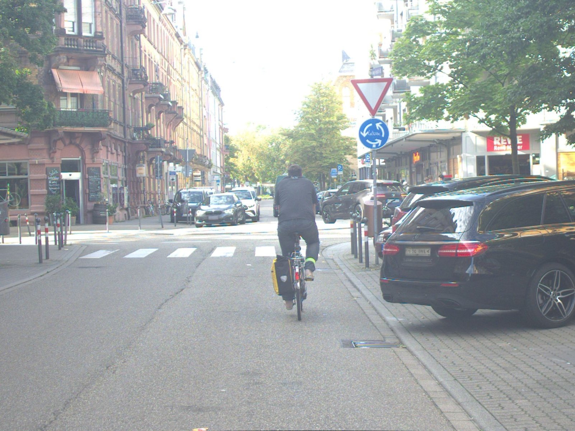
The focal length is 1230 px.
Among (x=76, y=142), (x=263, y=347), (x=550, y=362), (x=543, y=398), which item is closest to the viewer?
(x=543, y=398)

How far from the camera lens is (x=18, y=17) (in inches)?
1969

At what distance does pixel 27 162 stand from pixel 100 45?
1427cm

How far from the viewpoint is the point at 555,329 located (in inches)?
491

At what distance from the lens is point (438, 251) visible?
41.7 ft

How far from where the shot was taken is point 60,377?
10248 mm

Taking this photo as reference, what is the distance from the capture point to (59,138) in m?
57.0

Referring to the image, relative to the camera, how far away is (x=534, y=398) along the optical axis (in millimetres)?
8714

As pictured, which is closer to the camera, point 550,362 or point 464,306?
point 550,362

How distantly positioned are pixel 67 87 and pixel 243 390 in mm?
49318

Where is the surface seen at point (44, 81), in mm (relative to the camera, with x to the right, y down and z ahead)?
(-10404, -5675, 52775)

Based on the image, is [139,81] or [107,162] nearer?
[107,162]

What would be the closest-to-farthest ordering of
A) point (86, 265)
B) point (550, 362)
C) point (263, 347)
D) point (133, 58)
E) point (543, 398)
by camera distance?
1. point (543, 398)
2. point (550, 362)
3. point (263, 347)
4. point (86, 265)
5. point (133, 58)

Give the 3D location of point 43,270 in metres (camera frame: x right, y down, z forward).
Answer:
(-4.69, 1.05, 23.74)

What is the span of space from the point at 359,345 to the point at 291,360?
58.7 inches

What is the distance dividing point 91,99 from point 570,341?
48.7m

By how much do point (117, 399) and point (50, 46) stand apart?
43.5 m

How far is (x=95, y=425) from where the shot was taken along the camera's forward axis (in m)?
8.02

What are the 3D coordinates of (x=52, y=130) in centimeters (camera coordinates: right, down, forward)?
(-1082, -391, 5695)

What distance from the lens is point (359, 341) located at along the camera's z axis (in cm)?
1254

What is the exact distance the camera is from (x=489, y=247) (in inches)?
481

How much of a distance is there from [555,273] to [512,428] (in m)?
4.87

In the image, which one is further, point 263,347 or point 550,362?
point 263,347
